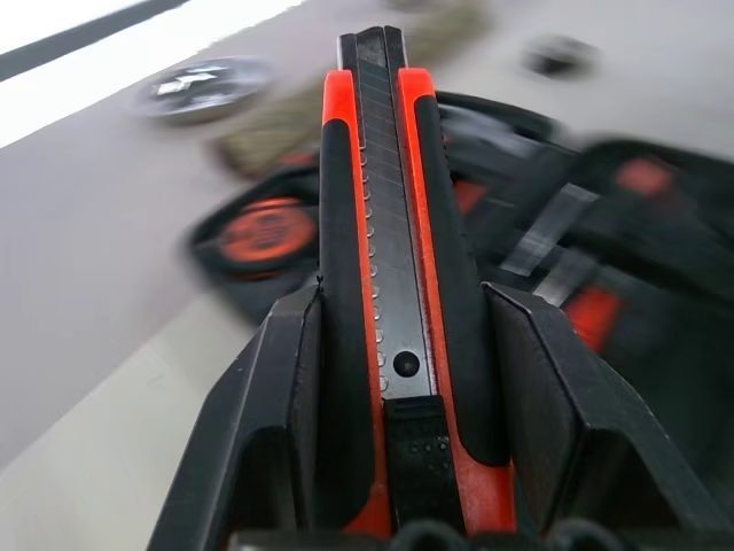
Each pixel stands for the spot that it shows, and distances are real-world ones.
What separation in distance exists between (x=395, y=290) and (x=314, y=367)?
2.3 centimetres

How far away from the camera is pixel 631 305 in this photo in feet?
0.659

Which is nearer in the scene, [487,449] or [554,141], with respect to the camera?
[487,449]

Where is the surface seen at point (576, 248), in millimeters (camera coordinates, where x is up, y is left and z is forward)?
(14, -106, 230)

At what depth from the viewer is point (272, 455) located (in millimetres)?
57

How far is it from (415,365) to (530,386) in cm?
2.1

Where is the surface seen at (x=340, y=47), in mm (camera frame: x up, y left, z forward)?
(66, 8, 130)

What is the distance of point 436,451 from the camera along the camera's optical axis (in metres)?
0.072

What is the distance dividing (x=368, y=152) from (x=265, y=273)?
146mm

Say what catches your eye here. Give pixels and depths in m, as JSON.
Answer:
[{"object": "knife", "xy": [385, 265], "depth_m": 0.092}]

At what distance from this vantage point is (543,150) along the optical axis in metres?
0.289

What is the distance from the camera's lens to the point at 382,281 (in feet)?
0.295

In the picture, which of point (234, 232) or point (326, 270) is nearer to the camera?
point (326, 270)

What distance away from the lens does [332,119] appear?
11.2cm

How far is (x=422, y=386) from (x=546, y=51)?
45.4 centimetres

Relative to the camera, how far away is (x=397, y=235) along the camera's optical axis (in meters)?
0.096

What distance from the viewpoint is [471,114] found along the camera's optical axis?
0.336 m

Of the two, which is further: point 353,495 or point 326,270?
point 326,270
